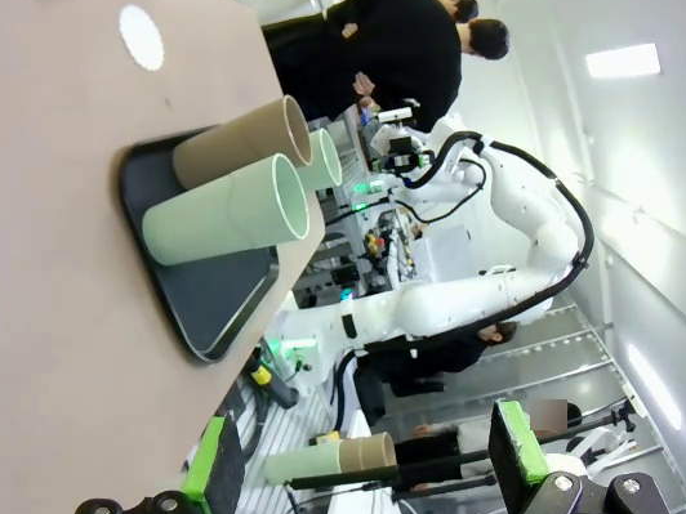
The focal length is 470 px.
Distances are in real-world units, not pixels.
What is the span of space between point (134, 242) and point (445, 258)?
2.293m

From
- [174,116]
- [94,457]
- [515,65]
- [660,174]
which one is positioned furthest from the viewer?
[515,65]

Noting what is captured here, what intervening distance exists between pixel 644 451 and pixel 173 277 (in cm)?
387.6

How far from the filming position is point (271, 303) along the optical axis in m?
0.738

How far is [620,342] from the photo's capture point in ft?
12.365

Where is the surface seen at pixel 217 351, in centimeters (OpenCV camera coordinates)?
(-14.7, 11.0, 53.1)

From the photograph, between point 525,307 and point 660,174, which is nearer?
point 525,307

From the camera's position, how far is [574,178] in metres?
4.142

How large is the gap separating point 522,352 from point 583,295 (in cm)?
92.3

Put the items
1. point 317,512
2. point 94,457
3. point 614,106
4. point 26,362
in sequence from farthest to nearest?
point 614,106 → point 317,512 → point 94,457 → point 26,362

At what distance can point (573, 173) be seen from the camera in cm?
411.4

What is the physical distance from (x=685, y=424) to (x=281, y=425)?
342.3 centimetres

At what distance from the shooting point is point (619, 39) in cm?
272.3

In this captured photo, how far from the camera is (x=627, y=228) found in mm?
3362

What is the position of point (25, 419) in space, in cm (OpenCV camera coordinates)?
(-22.3, 11.5, 26.4)

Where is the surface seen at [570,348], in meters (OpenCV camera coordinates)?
(2.225, 0.892, 4.184)

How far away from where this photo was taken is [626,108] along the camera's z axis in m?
2.953

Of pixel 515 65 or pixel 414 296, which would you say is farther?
pixel 515 65

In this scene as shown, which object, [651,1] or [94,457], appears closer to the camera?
[94,457]

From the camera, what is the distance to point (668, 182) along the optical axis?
8.711 feet

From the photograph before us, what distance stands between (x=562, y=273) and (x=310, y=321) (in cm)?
58.6

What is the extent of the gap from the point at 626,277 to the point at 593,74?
173.7cm

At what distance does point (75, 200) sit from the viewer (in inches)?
14.66
